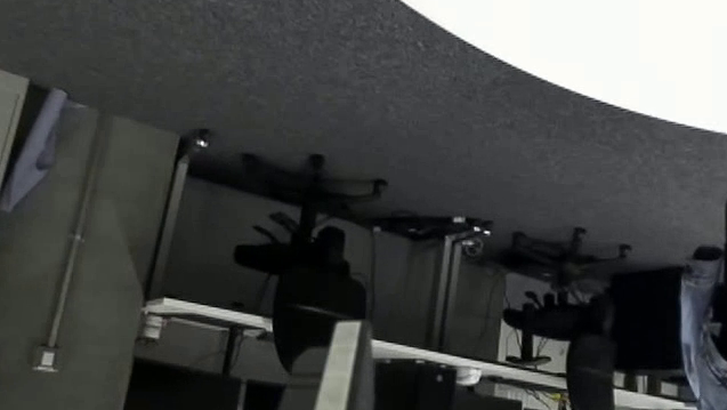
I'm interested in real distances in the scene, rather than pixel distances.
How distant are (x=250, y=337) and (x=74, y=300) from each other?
3.093 ft

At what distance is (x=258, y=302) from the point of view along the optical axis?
384.3 cm

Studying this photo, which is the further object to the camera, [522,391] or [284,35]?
[522,391]

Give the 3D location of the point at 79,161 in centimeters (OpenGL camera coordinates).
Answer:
(-111.6, 16.6, -321.4)

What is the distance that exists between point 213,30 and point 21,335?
141.0 cm

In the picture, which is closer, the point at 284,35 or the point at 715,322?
the point at 715,322

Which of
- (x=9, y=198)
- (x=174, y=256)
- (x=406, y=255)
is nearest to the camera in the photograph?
(x=9, y=198)

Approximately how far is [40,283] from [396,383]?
165.0cm

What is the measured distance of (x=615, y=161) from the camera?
2.892 meters

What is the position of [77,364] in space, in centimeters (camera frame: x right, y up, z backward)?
(-108.6, -61.4, -304.7)

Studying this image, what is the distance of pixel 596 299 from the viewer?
12.278ft

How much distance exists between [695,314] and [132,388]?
2424 mm

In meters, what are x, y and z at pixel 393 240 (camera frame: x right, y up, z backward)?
(0.172, -0.201, -4.371)

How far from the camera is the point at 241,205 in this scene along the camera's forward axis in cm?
392.9

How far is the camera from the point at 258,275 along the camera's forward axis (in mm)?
3884

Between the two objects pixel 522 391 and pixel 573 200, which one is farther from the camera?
pixel 522 391

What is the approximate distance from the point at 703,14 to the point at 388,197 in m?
3.155

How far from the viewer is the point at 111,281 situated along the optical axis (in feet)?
10.392

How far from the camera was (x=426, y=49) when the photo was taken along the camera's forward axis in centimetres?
231.3

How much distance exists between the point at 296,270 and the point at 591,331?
1498 millimetres

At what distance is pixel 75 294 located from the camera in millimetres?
3099

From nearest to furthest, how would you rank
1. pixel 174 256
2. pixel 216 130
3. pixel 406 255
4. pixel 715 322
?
1. pixel 715 322
2. pixel 216 130
3. pixel 174 256
4. pixel 406 255

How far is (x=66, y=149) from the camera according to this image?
3.204 metres
